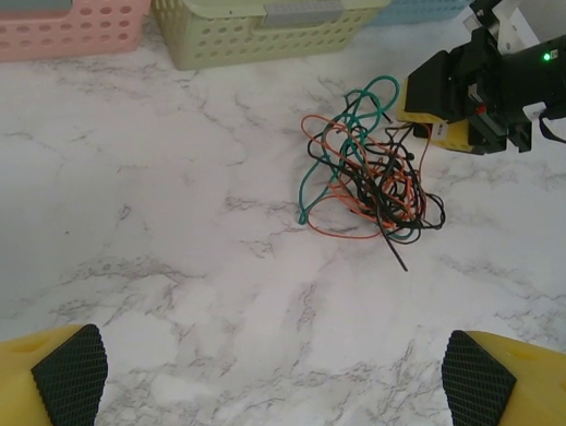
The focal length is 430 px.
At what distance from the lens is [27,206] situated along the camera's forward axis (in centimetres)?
29.8

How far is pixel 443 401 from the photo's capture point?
36.2 cm

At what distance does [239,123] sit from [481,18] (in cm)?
23.2

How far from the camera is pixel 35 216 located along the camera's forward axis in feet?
0.977

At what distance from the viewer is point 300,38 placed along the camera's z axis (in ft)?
1.352

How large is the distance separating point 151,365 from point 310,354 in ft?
0.400

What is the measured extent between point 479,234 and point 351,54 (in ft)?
0.789

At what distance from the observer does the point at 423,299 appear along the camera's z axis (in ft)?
1.293

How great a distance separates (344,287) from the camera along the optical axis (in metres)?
0.368

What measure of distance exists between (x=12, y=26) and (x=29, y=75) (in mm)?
46

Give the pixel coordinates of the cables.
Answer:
[365, 176]

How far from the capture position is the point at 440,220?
0.437 m

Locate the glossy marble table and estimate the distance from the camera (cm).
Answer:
(142, 285), 30.8 cm

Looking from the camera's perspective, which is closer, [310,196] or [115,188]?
[115,188]

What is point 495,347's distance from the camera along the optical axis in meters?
0.081

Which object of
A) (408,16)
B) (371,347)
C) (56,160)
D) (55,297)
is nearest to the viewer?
(55,297)

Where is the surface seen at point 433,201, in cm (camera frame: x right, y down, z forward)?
(15.5, -1.2, 44.2)

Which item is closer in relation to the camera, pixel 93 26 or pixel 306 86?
pixel 93 26

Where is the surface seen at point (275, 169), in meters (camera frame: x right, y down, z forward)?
(-0.007, -0.039, 0.387)
